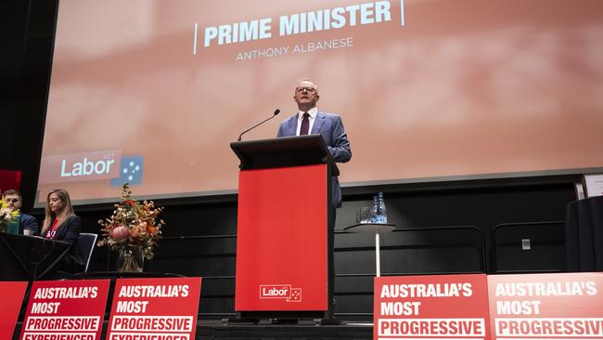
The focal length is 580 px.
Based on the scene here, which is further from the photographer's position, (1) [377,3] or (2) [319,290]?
(1) [377,3]

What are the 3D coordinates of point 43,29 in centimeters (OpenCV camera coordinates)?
(-247, -135, 557)

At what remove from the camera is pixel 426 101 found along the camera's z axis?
4.06 metres

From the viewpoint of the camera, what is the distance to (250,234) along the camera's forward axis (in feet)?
6.61

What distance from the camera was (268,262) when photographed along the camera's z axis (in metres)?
1.96

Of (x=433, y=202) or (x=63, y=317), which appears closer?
(x=63, y=317)

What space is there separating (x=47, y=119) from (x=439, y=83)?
337cm

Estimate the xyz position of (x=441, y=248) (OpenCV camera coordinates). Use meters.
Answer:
(0.99, 0.55, 4.12)

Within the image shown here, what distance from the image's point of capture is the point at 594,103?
12.2 feet

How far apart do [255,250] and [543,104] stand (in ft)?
8.64

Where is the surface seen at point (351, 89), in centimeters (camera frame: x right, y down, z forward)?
(36, -59, 425)

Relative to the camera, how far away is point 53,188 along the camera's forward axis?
16.0 ft

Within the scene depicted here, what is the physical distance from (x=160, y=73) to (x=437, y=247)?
8.61ft

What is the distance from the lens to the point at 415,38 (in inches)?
165

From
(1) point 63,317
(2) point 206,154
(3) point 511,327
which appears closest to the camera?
(3) point 511,327

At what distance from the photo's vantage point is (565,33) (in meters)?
3.87

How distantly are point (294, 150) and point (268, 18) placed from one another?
2730 millimetres

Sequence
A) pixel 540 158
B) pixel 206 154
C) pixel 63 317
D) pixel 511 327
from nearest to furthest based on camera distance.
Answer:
pixel 511 327, pixel 63 317, pixel 540 158, pixel 206 154

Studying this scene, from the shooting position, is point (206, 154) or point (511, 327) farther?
point (206, 154)

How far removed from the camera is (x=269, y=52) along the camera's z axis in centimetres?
454

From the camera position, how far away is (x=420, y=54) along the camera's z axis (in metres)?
4.14

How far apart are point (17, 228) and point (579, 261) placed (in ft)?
10.1

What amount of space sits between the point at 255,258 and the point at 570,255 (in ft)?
6.24
